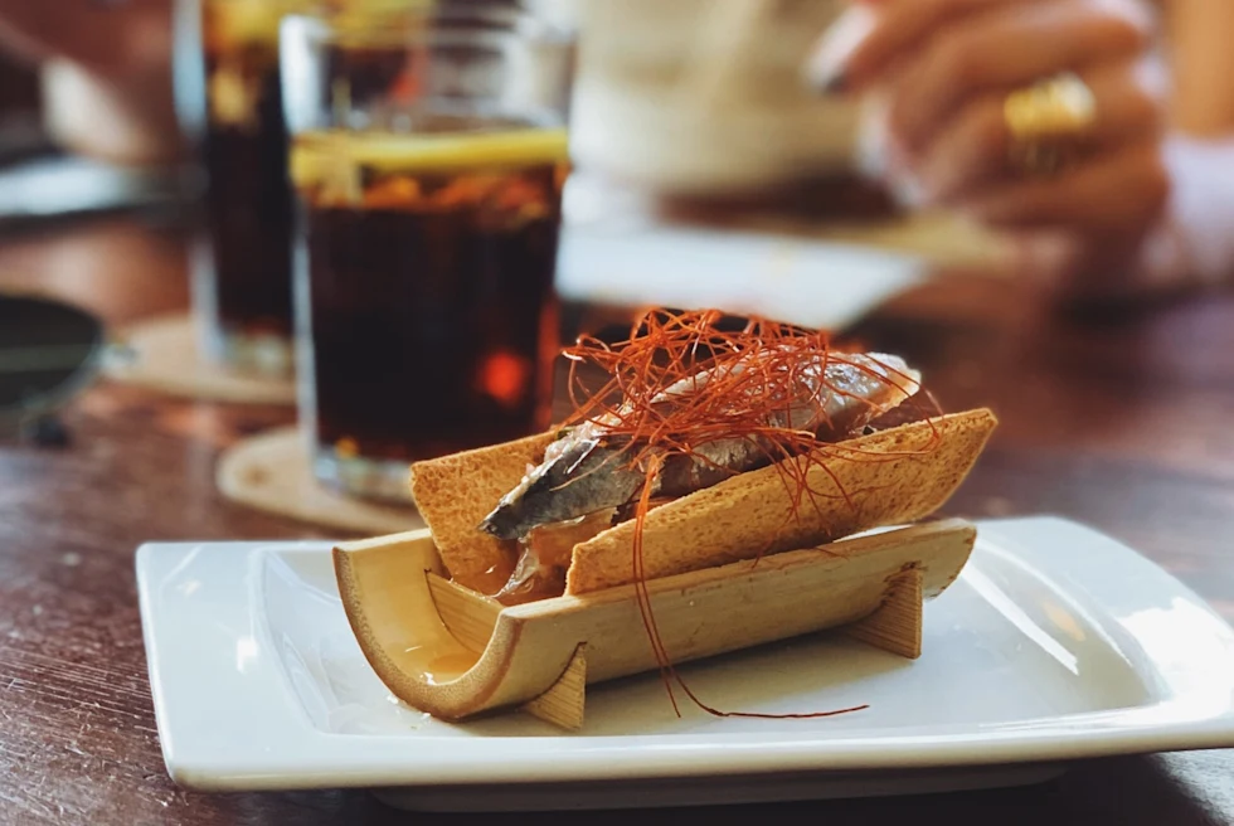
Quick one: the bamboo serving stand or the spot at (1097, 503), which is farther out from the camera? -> spot at (1097, 503)
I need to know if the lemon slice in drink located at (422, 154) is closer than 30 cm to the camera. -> nope
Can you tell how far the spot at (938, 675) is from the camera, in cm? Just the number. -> 41.9
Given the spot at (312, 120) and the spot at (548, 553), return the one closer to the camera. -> spot at (548, 553)
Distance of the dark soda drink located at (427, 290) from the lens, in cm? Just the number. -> 54.9
